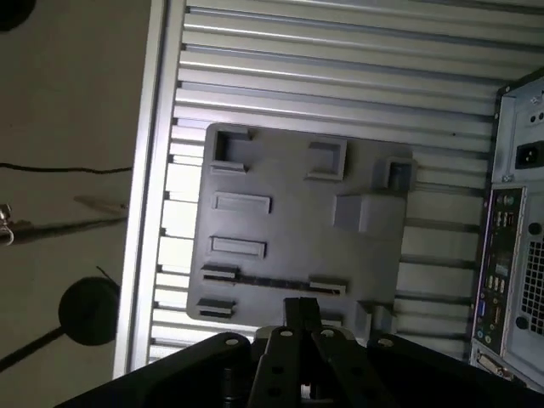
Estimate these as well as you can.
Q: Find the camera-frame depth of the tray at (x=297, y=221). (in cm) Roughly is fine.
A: About 35 centimetres.
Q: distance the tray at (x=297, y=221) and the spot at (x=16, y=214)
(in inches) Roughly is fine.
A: About 48 inches.
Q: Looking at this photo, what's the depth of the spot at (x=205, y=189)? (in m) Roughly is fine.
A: About 0.35 metres.
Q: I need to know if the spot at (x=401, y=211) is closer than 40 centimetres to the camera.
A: Yep.
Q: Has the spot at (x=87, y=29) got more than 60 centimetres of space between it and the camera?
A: Yep.
